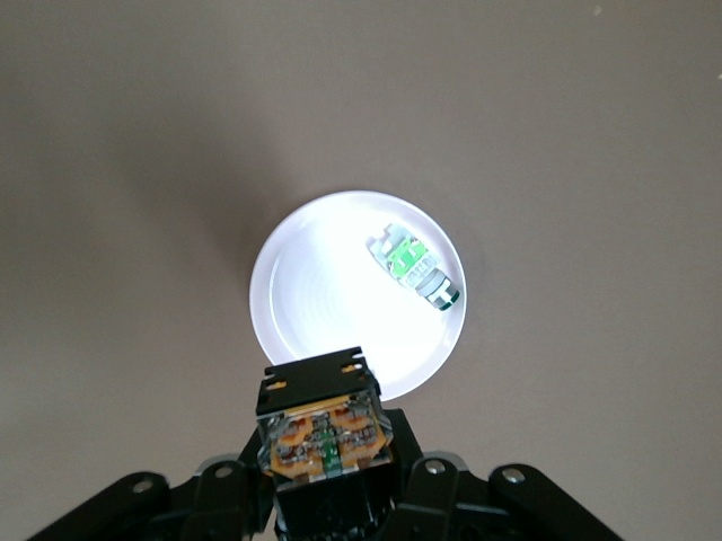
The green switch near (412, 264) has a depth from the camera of 14.0 in.
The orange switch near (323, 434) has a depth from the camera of 4.8 in.
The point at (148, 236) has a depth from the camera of 14.5 in.
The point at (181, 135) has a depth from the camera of 14.2 in.
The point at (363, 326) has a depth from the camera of 15.3 in.
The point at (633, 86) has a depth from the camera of 14.9 in.
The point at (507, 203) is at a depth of 15.2 in.
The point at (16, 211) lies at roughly 14.2 in from the camera.
